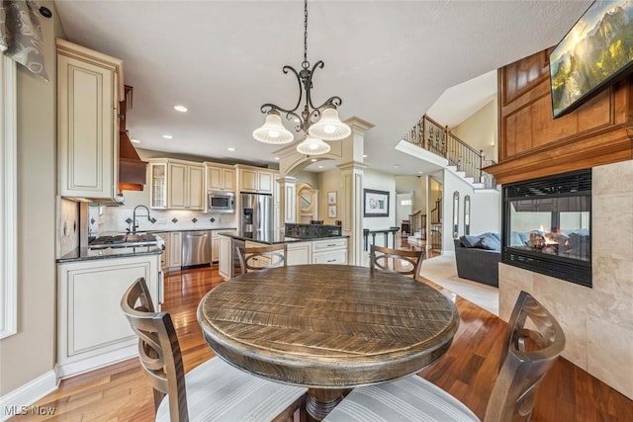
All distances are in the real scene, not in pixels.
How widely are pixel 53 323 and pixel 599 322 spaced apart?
3.83 meters

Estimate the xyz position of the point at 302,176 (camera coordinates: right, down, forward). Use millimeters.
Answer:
(-433, -1045, 7543)

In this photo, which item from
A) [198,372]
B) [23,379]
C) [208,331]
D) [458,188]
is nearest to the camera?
[208,331]

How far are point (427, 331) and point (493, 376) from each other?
4.77ft

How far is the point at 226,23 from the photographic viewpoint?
1718 mm

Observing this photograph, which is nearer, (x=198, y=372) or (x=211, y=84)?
(x=198, y=372)

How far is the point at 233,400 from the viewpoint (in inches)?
36.5

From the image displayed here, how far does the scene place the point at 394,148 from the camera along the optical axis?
4910mm

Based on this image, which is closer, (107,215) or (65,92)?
(65,92)

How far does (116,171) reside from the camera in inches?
78.8

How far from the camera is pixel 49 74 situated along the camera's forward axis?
1650 mm

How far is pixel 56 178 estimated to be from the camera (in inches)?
68.6

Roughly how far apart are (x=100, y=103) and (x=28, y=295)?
1405mm

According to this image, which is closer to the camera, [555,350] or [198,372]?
[555,350]

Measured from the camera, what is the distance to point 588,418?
144cm

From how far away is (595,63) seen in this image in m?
1.55

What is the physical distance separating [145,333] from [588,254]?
2.87 meters

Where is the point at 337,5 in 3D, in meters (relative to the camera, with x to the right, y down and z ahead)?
(0.13, -1.28, 1.55)

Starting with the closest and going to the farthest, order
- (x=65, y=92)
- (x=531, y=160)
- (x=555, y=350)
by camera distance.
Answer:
(x=555, y=350)
(x=65, y=92)
(x=531, y=160)

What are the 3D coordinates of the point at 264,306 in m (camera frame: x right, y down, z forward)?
(-0.23, 0.43, 1.12)

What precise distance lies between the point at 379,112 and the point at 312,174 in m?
4.76

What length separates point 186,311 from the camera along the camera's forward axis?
293 centimetres

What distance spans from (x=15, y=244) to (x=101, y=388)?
107cm
